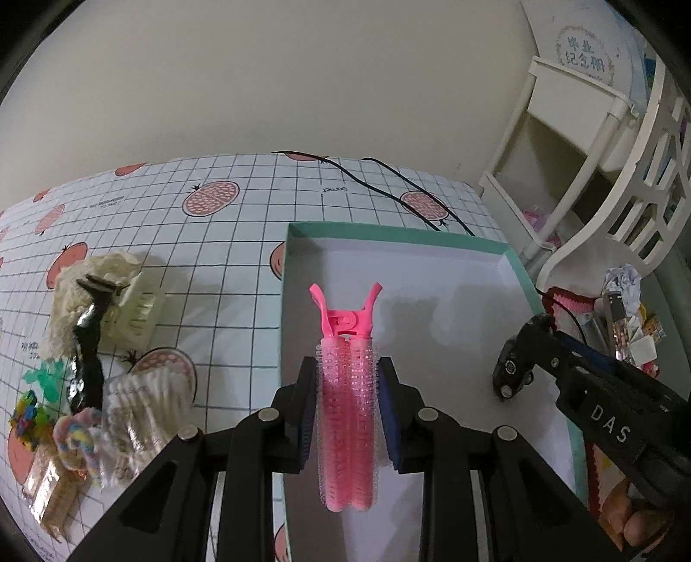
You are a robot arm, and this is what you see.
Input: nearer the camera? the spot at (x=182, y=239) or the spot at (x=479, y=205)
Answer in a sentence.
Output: Looking at the spot at (x=182, y=239) and the spot at (x=479, y=205), what sits nearer the lens is the spot at (x=182, y=239).
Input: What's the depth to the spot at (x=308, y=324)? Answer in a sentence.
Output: Judging by eye, the spot at (x=308, y=324) is 188 millimeters from the camera.
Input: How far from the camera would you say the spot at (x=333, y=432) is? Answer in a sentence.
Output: The estimated depth of the spot at (x=333, y=432) from the camera is 102 millimeters.
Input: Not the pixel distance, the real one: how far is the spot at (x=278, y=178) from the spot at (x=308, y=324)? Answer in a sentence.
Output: Measured in 3D, the distance from the spot at (x=278, y=178) to the spot at (x=308, y=324) is 208 millimeters.
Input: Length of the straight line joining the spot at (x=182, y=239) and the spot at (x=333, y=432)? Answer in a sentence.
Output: The direct distance between the spot at (x=182, y=239) and the spot at (x=333, y=432) works out to 224 millimeters.
